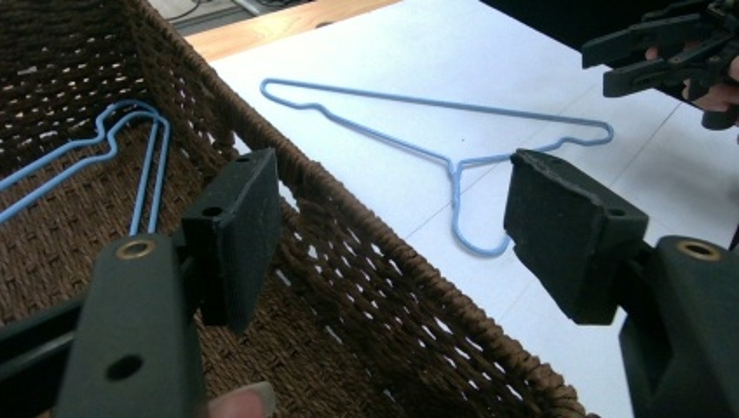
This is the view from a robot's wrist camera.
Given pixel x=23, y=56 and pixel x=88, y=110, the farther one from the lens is pixel x=88, y=110.
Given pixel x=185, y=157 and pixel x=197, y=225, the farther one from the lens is pixel x=185, y=157.
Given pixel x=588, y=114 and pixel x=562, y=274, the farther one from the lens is pixel x=588, y=114.
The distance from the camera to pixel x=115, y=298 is 6 centimetres.
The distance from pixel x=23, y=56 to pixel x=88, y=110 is 6 centimetres.
